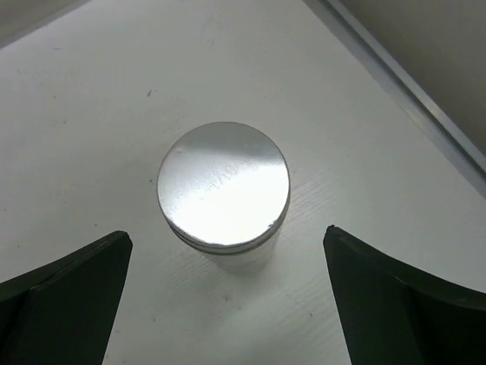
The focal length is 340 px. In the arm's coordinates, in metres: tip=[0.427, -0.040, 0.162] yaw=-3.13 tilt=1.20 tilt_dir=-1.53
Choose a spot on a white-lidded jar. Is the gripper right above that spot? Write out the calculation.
White-lidded jar: pixel (223, 181)
Where the gripper would land: (226, 237)
Gap right in the picture ≈ -0.001 m
Gap up in the picture ≈ 0.022 m
Picture right, in the arm's axes = (cos(yaw), sin(yaw)) = (cos(-3.13), sin(-3.13)) = (-1.000, -0.012)
Picture up, in the arm's axes = (-sin(yaw), cos(yaw)) = (0.012, -1.000)
Move = gap right × picture right + gap up × picture up = -0.001 × (-1.000, -0.012) + 0.022 × (0.012, -1.000) = (0.001, -0.022) m
New position = tip + move = (0.427, -0.040) + (0.001, -0.022) = (0.428, -0.062) m
Length of the move = √(0.001² + (-0.022)²) = 0.022 m
Lined up (within 0.02 m)? 0.022 ≥ 0.02, so no
